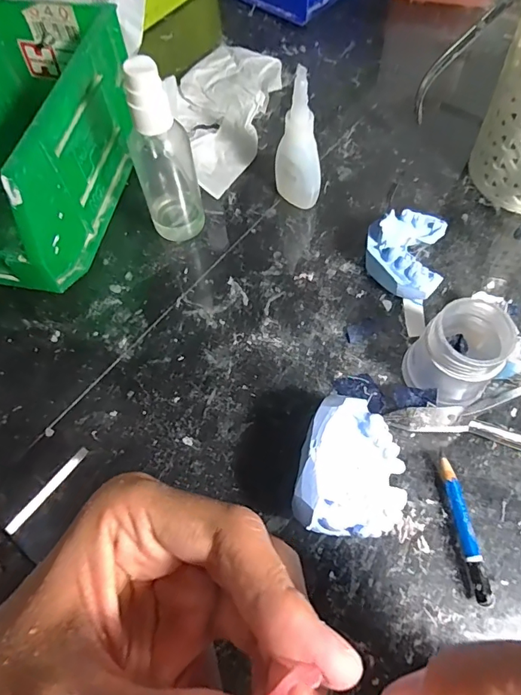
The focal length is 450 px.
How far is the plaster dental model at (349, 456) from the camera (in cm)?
21.4
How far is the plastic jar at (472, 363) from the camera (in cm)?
23.6
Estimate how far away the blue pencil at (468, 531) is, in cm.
21.7
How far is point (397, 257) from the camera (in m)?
0.262
